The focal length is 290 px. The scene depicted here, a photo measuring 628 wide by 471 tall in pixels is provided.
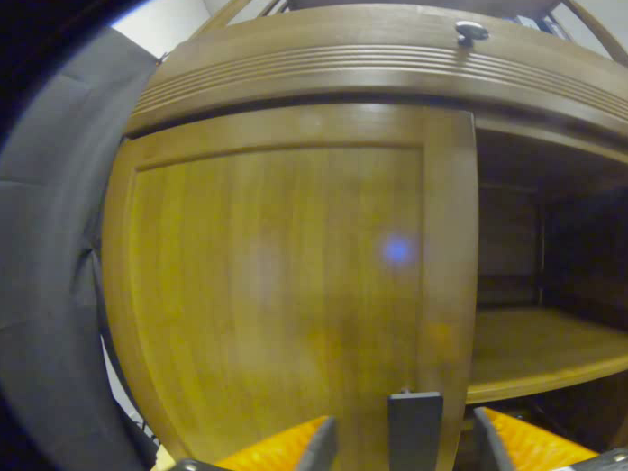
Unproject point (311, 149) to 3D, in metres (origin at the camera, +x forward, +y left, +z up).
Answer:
(0.179, 0.004, 0.062)

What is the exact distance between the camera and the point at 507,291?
47.0 cm

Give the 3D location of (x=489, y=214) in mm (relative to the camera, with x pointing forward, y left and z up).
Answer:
(489, -338, 57)

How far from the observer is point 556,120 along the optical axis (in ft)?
0.488

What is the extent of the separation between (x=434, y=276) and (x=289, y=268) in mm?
90

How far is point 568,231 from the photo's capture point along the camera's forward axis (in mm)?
364

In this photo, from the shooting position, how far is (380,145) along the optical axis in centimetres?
17.2

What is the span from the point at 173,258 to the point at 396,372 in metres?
0.180

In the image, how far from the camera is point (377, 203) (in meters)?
0.171

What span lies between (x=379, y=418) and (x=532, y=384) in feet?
0.432

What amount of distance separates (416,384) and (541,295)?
475 millimetres

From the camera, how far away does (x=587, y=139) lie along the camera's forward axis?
145mm

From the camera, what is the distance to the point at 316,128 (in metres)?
0.179

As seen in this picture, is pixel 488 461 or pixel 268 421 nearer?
pixel 488 461

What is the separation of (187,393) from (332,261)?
17.4cm

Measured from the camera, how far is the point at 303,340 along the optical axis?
175mm

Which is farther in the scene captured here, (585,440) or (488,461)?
(585,440)

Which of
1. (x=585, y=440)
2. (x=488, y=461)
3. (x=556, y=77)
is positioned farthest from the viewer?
(x=585, y=440)

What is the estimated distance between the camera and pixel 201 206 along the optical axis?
0.623 feet

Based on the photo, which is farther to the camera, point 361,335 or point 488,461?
point 361,335

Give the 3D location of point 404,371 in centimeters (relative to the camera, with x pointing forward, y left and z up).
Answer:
(16.3, -5.5, -10.2)

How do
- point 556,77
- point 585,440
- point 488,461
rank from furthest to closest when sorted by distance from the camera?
point 585,440 > point 556,77 > point 488,461

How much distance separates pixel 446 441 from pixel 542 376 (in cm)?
10.5
